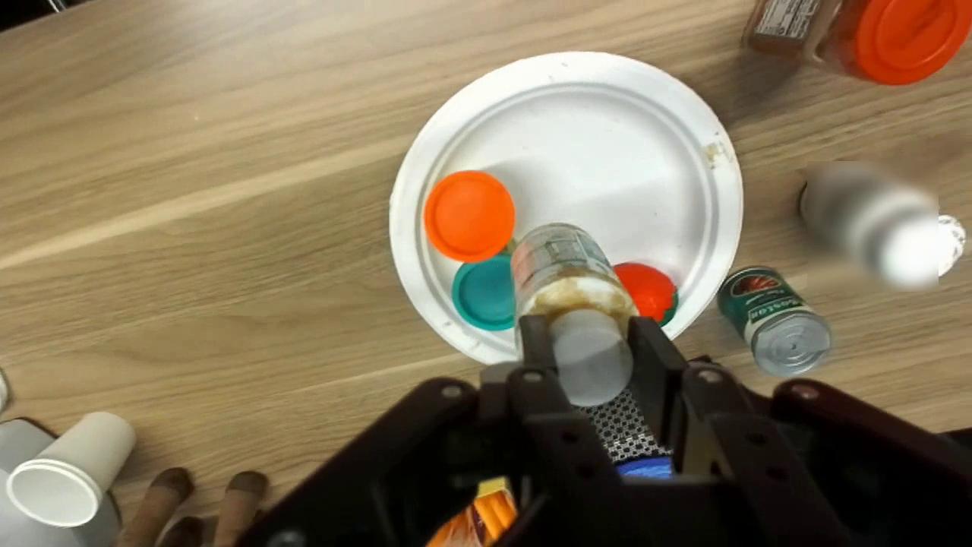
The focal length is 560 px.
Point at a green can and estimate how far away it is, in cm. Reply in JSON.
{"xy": [775, 322], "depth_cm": 32.7}
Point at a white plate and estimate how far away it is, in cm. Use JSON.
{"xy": [607, 153], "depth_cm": 34.5}
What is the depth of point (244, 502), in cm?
45.4
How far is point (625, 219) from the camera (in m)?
0.365
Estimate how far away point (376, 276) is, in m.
0.390
